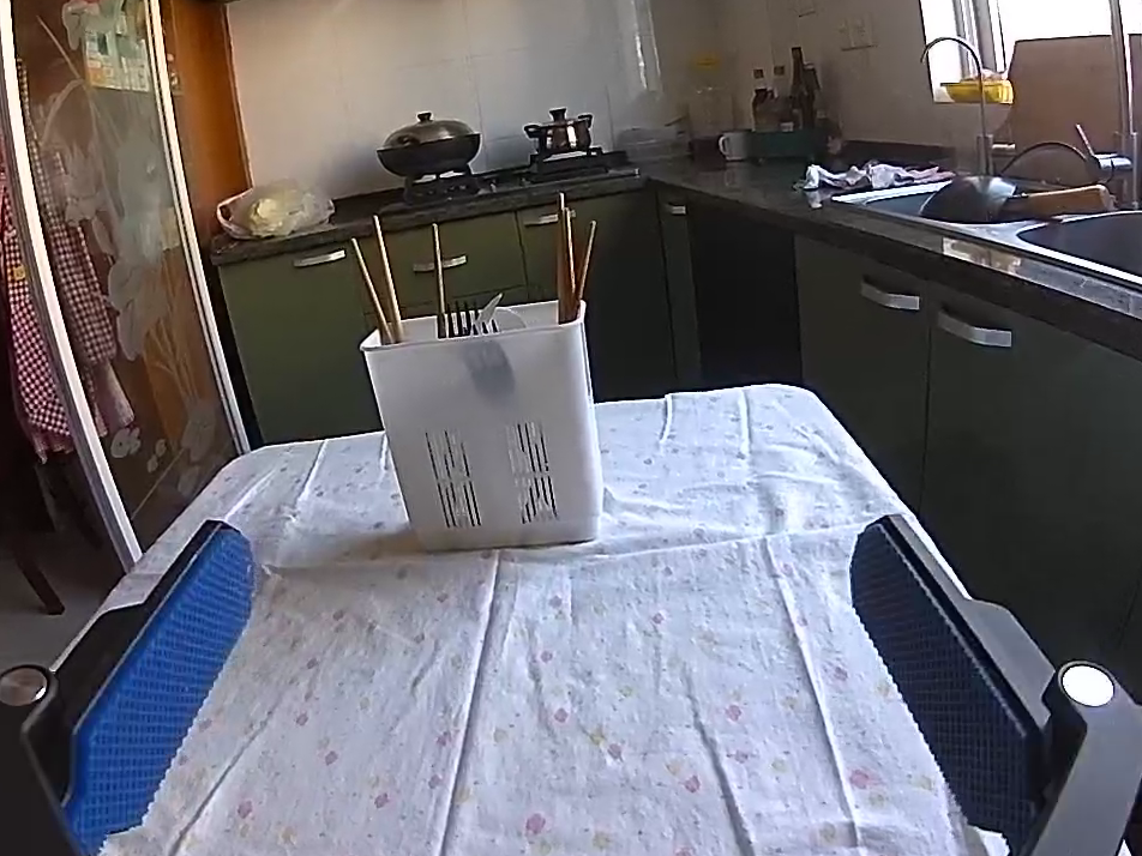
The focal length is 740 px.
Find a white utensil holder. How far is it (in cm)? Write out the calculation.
Location: (486, 421)
Edge pixels: (386, 438), (594, 419)
Span in pixels = √((594 − 386)² + (438 − 419)²) = 209 px
Actual span ≈ 14.0 cm
Depth = focal length × actual span ÷ span in pixels = 740 × 14.0 ÷ 209 = 49.6 cm
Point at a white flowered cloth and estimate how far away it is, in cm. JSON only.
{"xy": [479, 821], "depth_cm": 27.7}
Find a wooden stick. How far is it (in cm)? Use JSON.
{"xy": [392, 307], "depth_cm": 51.6}
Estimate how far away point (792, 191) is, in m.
1.39
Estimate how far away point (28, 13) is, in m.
1.07
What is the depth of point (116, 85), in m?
1.49
